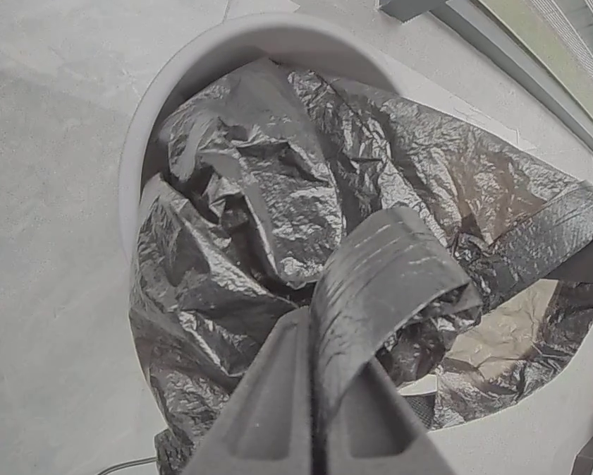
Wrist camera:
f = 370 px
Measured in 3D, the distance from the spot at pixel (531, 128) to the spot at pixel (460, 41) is 38 centimeters.
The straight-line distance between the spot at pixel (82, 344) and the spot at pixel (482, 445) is 90 centimeters.
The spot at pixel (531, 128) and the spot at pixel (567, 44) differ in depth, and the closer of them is the spot at pixel (567, 44).
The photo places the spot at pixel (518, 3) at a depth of 63 centimeters.
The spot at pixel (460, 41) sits 69 centimeters from the camera.
